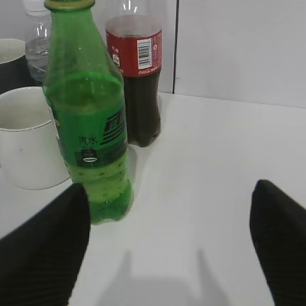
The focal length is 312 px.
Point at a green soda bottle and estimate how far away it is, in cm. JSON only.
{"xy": [88, 127], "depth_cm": 20.9}
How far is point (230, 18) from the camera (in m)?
0.389
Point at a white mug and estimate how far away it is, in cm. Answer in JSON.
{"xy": [23, 136], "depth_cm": 28.2}
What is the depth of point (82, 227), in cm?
10.9
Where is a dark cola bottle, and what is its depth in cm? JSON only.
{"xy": [137, 76], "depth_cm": 31.9}
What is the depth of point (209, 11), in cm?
38.8
